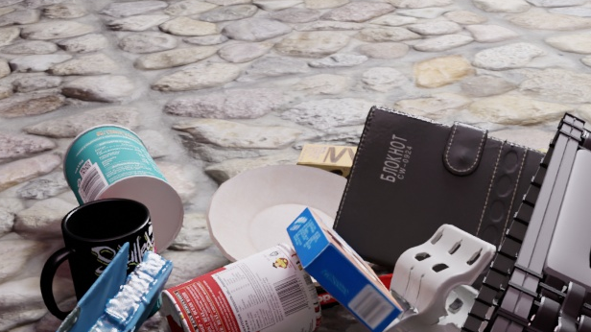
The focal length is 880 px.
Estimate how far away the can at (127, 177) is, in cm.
97.2
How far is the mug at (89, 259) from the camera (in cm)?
83.8
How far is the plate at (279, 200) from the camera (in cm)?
91.9
